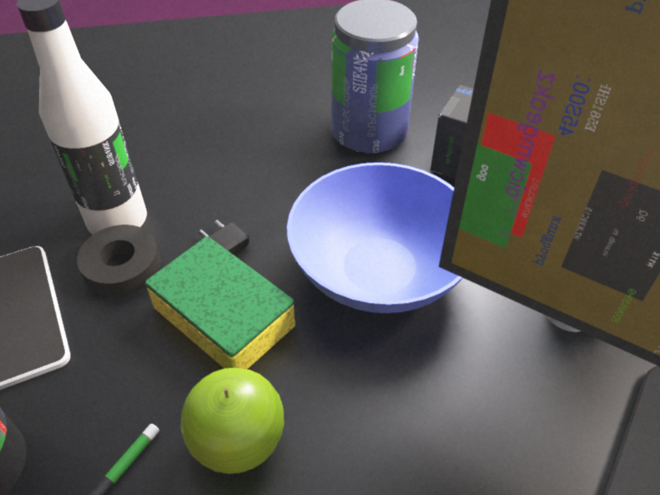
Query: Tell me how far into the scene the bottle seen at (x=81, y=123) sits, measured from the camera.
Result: 52.7 centimeters.
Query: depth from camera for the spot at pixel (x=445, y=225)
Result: 60.4 centimeters.
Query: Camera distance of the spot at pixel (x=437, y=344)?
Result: 54.9 centimeters.
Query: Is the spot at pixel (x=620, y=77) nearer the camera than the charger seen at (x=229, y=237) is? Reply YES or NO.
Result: YES.
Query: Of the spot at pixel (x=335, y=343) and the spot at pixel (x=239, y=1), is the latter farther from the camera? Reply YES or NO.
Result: YES.
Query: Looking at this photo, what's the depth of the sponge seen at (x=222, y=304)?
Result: 53.0 centimeters.
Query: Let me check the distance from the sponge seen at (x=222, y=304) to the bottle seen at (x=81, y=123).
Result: 18.9 centimeters.
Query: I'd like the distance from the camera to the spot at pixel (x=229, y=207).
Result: 65.8 centimeters.
